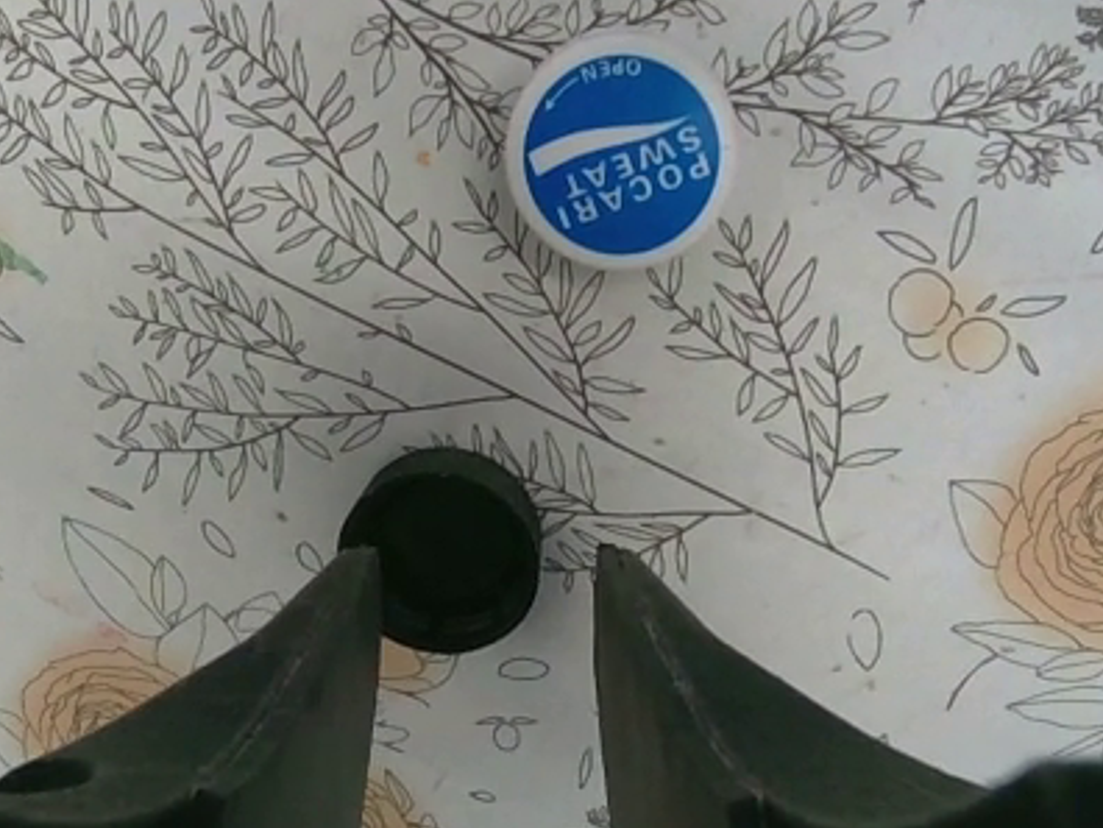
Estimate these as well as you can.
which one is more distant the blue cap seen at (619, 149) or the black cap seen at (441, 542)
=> the black cap
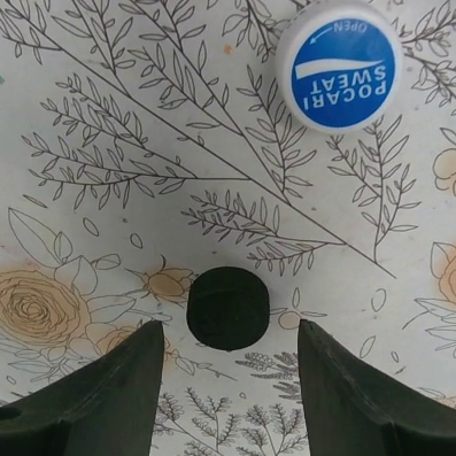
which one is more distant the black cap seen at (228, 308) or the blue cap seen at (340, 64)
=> the black cap
